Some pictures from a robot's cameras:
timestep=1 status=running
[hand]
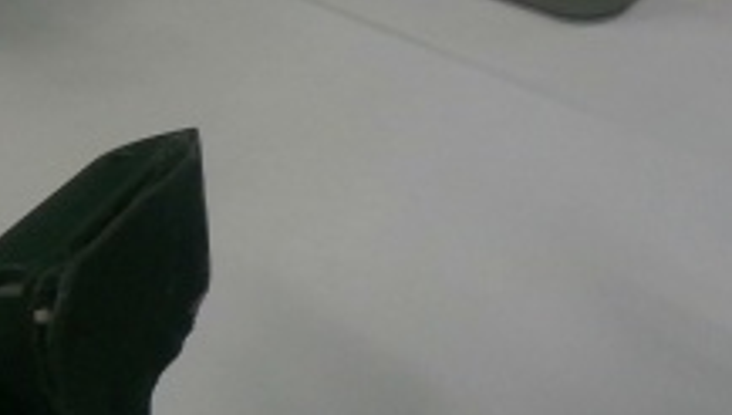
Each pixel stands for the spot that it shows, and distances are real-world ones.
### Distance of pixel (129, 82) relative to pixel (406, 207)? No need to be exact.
12 centimeters

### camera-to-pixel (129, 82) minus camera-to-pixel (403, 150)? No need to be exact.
4 centimeters

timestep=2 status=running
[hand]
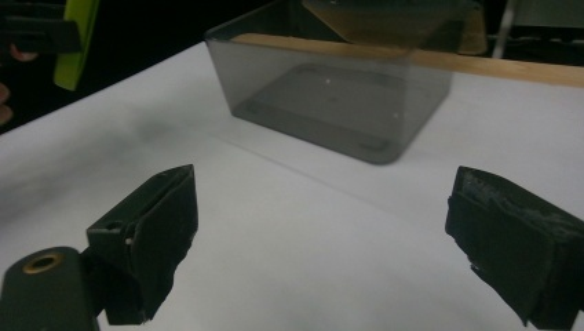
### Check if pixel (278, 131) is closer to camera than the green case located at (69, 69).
no

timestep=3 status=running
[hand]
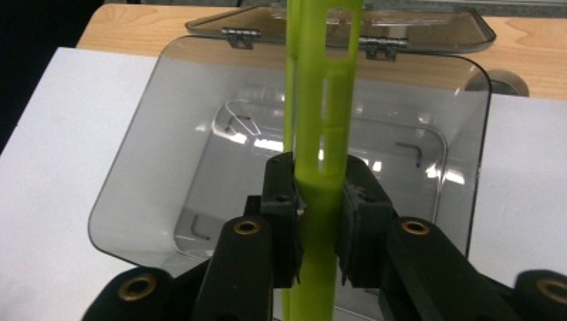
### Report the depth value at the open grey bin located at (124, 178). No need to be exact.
23 centimeters

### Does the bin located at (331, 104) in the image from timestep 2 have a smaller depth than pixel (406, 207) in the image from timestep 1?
no

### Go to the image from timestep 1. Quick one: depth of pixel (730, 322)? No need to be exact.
17 centimeters

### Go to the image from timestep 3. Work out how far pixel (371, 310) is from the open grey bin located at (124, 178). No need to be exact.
21 centimeters

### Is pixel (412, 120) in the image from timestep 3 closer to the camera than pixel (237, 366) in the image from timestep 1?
no

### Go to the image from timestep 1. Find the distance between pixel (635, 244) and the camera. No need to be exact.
19 centimeters

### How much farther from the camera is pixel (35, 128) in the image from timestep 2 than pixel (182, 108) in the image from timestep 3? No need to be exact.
18 centimeters

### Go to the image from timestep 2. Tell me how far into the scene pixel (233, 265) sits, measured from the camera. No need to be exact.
22 centimeters

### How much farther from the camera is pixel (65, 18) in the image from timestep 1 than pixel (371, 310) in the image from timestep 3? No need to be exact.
7 centimeters

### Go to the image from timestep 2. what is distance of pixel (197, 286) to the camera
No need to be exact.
21 centimeters

